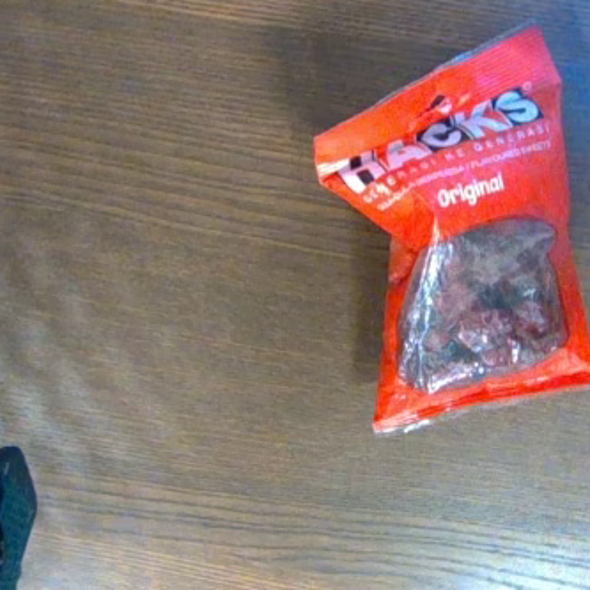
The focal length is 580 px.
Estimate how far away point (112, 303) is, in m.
0.295
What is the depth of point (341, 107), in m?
0.276
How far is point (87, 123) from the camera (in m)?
0.284
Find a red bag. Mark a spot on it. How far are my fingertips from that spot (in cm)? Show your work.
Where the fingertips would meet: at (312, 476), depth ≈ 9.5 cm
Red bag: at (445, 162), depth ≈ 22.5 cm
Forward = object depth - fingertip depth = 22.5 - 9.5 = 13.0 cm
Right of the fingertips ≈ 5.1 cm
Down from the fingertips ≈ -7.7 cm
Straight-line distance = √(forward² + right² + down²) = √(13.0² + 5.1² + (-7.7)²) = 15.9 cm
